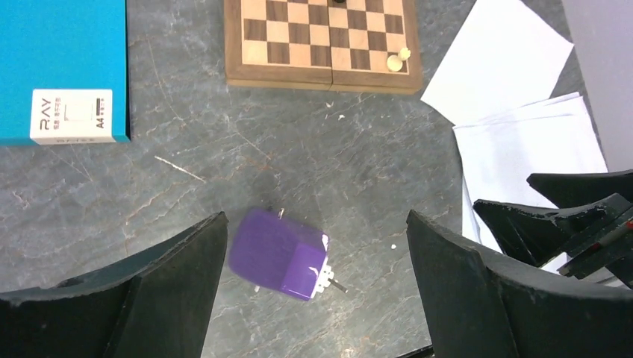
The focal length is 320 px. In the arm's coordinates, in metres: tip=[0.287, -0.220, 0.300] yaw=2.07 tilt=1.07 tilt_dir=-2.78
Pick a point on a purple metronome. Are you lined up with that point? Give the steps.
Purple metronome: pixel (278, 255)
Spot straight below the gripper: (269, 229)
Offset right in the image ~ 0.011 m
Offset up in the image ~ -0.030 m
Image right, in the arm's axes = (cos(yaw), sin(yaw)) = (cos(2.07), sin(2.07)) = (-0.479, 0.878)
Image up, in the arm's axes = (-sin(yaw), cos(yaw)) = (-0.878, -0.479)
Move = offset right * image right + offset up * image up = 0.011 * (-0.479, 0.878) + (-0.030) * (-0.878, -0.479) = (0.021, 0.024) m
Target = tip + move = (0.287, -0.220) + (0.021, 0.024) = (0.308, -0.196) m
Distance to move = sqrt(0.021**2 + 0.024**2) = 0.032 m
Lined up (within 0.02 m)? 0.032 >= 0.02, so no
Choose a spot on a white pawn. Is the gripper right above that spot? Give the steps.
White pawn: pixel (396, 60)
Spot straight below the gripper: (269, 229)
Offset right in the image ~ 0.178 m
Offset up in the image ~ 0.246 m
Image right, in the arm's axes = (cos(yaw), sin(yaw)) = (cos(2.07), sin(2.07)) = (-0.479, 0.878)
Image up, in the arm's axes = (-sin(yaw), cos(yaw)) = (-0.878, -0.479)
Move = offset right * image right + offset up * image up = 0.178 * (-0.479, 0.878) + 0.246 * (-0.878, -0.479) = (-0.301, 0.038) m
Target = tip + move = (0.287, -0.220) + (-0.301, 0.038) = (-0.014, -0.182) m
Distance to move = sqrt((-0.301)**2 + 0.038**2) = 0.303 m
Lined up (within 0.02 m)? 0.303 >= 0.02, so no
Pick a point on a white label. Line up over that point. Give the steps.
White label: pixel (71, 112)
Spot straight below the gripper: (269, 229)
Offset right in the image ~ -0.228 m
Offset up in the image ~ 0.133 m
Image right, in the arm's axes = (cos(yaw), sin(yaw)) = (cos(2.07), sin(2.07)) = (-0.479, 0.878)
Image up, in the arm's axes = (-sin(yaw), cos(yaw)) = (-0.878, -0.479)
Move = offset right * image right + offset up * image up = -0.228 * (-0.479, 0.878) + 0.133 * (-0.878, -0.479) = (-0.008, -0.264) m
Target = tip + move = (0.287, -0.220) + (-0.008, -0.264) = (0.279, -0.484) m
Distance to move = sqrt((-0.008)**2 + (-0.264)**2) = 0.264 m
Lined up before moving (within 0.02 m)? 0.264 >= 0.02, so no
